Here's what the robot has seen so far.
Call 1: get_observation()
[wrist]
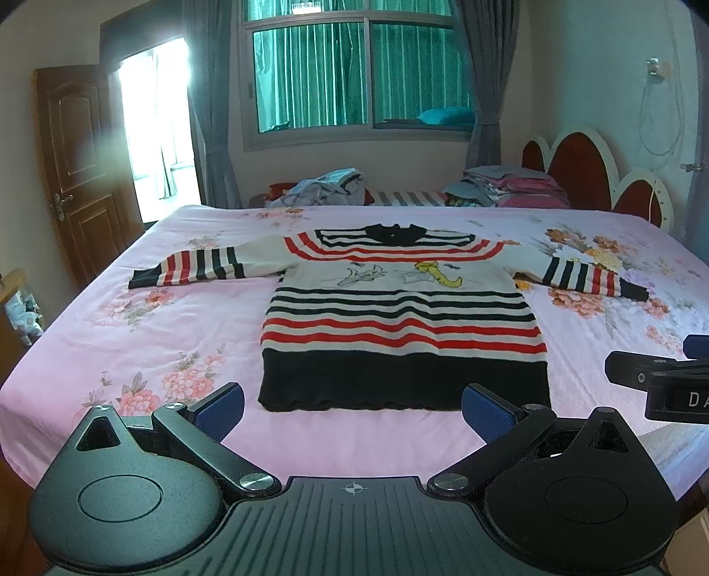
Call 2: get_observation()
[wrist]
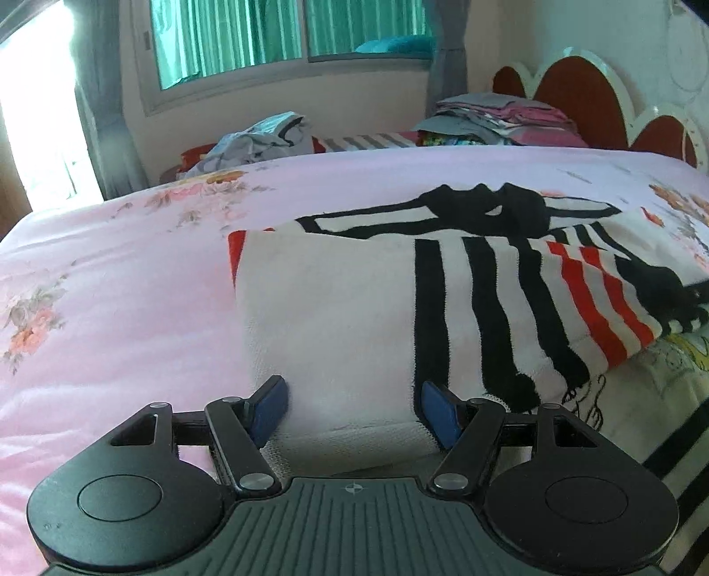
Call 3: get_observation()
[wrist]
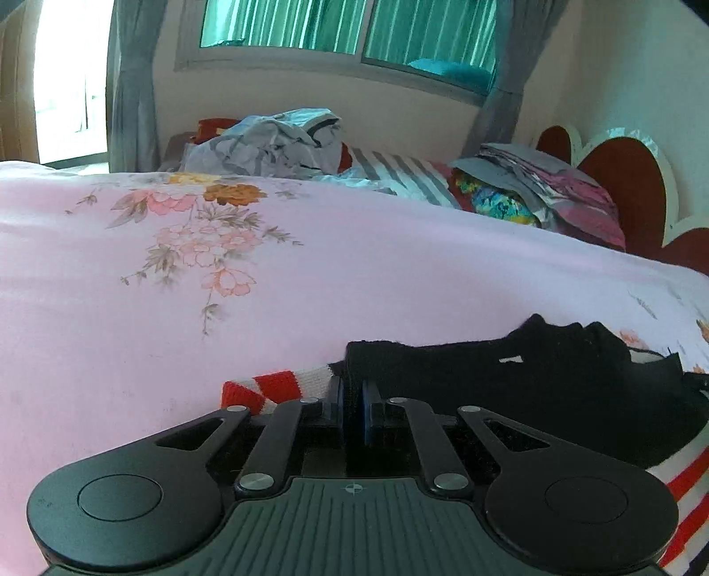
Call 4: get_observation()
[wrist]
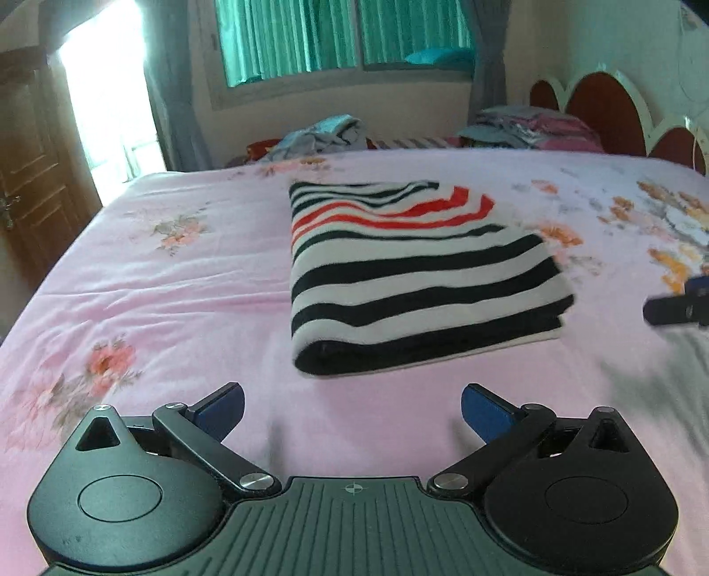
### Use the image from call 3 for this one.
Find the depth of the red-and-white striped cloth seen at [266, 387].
13.9 cm

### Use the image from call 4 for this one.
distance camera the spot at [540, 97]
155.1 cm

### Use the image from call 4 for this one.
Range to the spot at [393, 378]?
22.6 cm

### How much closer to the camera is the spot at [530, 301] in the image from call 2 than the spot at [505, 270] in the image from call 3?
9.9 cm

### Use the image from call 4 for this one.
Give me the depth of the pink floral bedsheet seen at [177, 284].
31.9 cm

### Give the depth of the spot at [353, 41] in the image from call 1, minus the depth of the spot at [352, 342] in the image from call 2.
161.8 cm

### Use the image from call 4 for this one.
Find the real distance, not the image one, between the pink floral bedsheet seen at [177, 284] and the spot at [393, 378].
24.6 cm

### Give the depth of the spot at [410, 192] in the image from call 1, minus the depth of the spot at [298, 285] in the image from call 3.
199.0 cm

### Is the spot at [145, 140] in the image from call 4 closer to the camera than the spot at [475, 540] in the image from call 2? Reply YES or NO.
NO

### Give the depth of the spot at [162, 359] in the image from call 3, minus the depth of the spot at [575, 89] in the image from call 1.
-118.9 cm

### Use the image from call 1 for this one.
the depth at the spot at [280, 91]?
198.4 cm

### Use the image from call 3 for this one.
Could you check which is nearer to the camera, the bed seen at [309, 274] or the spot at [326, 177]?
the bed seen at [309, 274]

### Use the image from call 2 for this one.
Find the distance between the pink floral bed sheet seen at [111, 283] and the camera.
23.1 cm

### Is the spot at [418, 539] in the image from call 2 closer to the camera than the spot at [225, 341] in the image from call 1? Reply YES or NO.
YES

